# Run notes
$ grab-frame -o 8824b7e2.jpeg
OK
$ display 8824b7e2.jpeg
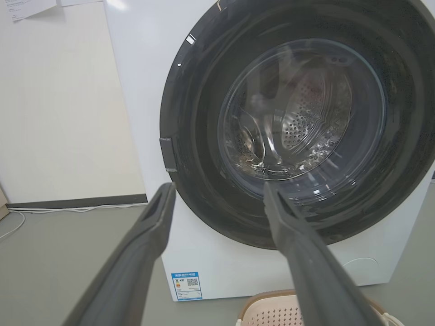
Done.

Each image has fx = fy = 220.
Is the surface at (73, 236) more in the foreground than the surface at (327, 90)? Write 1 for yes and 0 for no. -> 0
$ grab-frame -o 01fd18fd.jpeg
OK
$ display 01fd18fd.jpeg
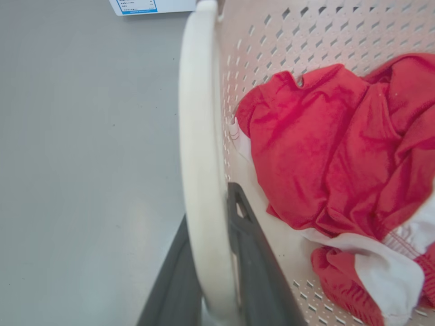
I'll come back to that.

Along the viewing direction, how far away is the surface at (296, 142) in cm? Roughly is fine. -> 20cm
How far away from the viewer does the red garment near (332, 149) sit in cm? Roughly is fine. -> 19cm
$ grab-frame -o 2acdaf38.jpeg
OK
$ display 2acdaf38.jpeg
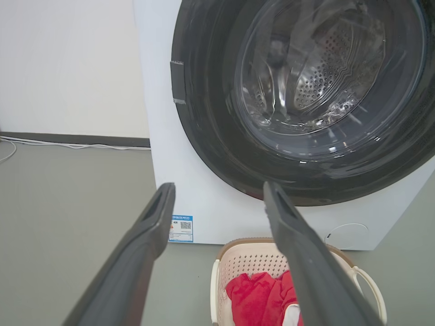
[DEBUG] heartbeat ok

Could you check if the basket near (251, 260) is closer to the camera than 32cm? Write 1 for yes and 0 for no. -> 0
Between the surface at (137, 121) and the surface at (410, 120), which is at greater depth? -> The surface at (137, 121)
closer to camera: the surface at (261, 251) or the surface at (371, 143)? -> The surface at (371, 143)
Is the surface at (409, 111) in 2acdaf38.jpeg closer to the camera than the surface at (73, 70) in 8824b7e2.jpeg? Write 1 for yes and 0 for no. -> 1
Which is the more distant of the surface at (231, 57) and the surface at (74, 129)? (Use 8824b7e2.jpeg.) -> The surface at (74, 129)
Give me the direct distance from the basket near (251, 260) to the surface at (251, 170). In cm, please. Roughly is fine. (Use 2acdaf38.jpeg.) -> 23cm
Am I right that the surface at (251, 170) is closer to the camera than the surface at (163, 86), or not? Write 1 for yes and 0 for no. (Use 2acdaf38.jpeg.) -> 0
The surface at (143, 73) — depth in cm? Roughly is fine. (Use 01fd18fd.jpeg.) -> 27cm
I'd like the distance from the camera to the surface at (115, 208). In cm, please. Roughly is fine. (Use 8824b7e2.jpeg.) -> 116cm
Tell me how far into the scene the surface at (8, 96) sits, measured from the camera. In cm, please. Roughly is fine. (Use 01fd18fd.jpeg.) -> 27cm
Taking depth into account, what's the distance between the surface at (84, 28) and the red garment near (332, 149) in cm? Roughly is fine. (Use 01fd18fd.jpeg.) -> 33cm
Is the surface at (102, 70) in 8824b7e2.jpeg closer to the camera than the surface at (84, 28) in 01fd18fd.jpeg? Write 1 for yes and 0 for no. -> 0
